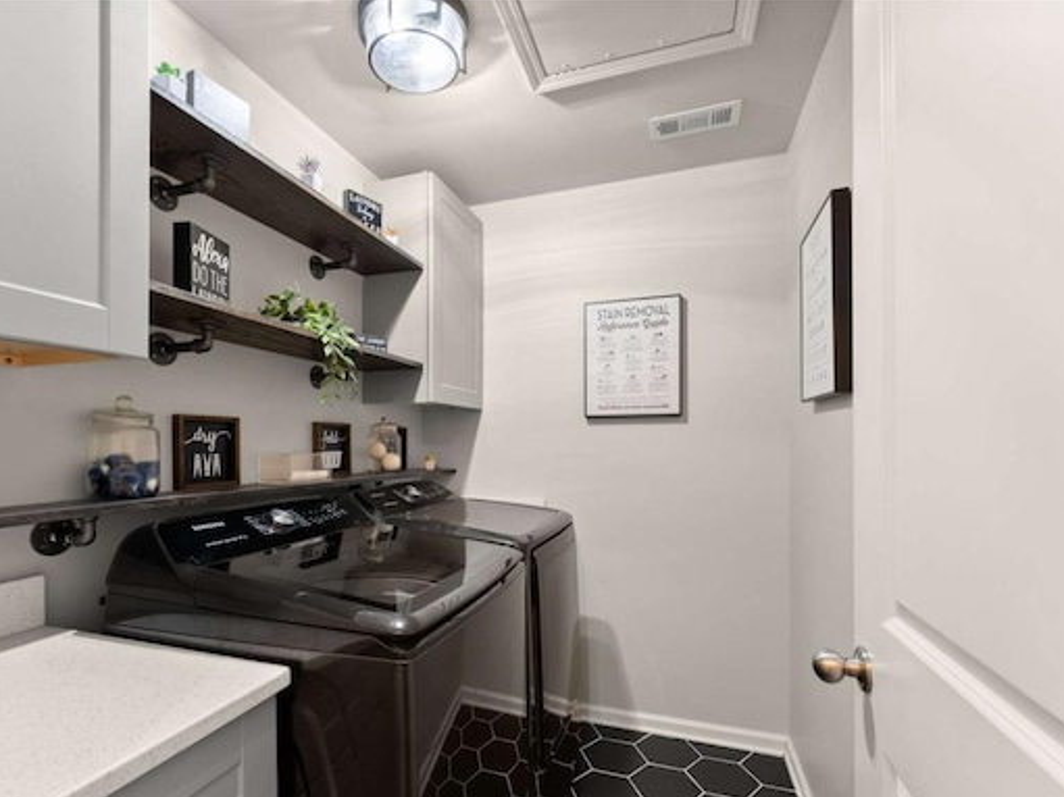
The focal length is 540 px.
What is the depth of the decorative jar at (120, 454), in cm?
127.6
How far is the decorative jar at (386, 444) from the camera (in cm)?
240.6
